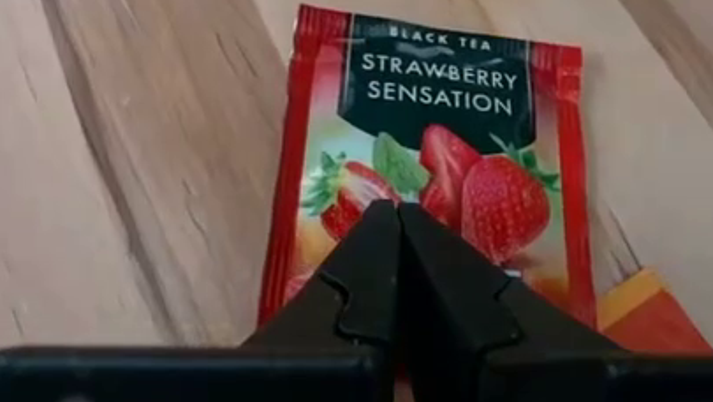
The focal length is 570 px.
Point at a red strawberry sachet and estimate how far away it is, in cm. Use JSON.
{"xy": [432, 111], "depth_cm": 12.8}
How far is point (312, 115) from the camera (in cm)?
12.6
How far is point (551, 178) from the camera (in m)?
0.125
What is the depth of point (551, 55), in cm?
13.7
